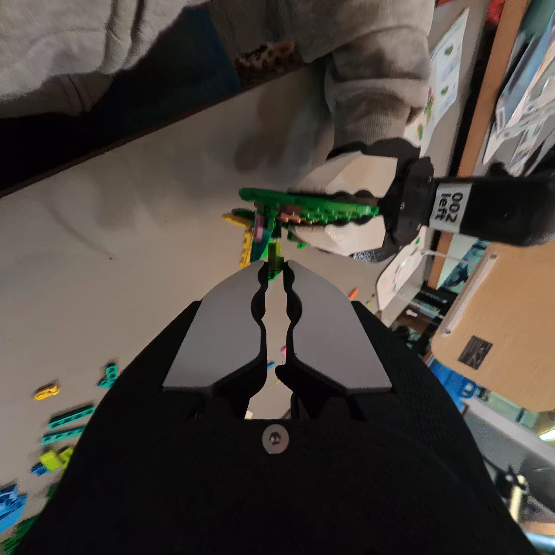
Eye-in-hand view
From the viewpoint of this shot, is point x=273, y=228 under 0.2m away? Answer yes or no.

Yes

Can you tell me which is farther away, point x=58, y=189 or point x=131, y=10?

Point x=58, y=189 is more distant.

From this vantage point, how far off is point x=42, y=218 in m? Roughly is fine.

The depth is 0.16m.

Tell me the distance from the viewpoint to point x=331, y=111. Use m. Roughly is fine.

Depth: 0.25m.

